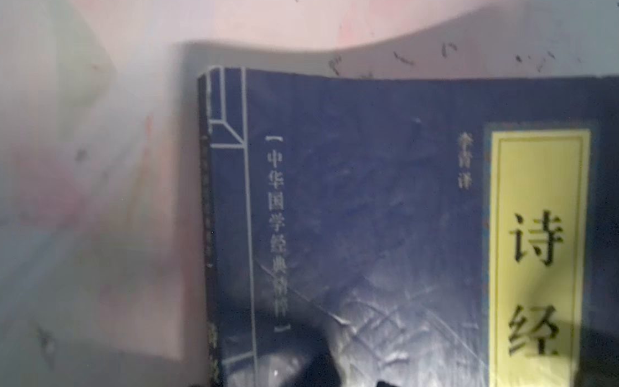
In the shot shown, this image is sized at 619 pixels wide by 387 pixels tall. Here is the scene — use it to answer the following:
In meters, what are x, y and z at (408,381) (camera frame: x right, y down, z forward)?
(0.027, 0.049, 0.107)

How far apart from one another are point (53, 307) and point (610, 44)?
269 millimetres

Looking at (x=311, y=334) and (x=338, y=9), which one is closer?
(x=311, y=334)

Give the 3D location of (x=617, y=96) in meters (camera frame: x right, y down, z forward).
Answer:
(0.096, -0.029, 0.120)

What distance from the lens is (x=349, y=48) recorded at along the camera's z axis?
0.397ft

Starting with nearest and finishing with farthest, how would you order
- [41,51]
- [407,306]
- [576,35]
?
[41,51] → [407,306] → [576,35]

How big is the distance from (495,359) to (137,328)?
0.10m

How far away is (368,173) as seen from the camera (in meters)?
0.10

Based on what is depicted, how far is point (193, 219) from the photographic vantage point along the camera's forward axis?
9.6 cm

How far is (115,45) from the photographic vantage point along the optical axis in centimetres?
8.8

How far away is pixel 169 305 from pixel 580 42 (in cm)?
21.9

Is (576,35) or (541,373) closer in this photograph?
(541,373)

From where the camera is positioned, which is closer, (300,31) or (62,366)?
(62,366)

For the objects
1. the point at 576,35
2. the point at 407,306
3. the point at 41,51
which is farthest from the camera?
the point at 576,35

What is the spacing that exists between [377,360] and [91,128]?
92mm

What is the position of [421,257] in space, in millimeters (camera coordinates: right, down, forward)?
(31, 17, 107)

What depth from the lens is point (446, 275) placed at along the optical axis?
0.11 metres

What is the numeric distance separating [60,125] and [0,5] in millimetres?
27

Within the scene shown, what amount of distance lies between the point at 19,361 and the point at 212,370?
41 millimetres

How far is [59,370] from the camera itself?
0.267 ft

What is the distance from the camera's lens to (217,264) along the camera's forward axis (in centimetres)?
8.8

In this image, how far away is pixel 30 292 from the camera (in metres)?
0.08

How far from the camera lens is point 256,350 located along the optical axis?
91mm
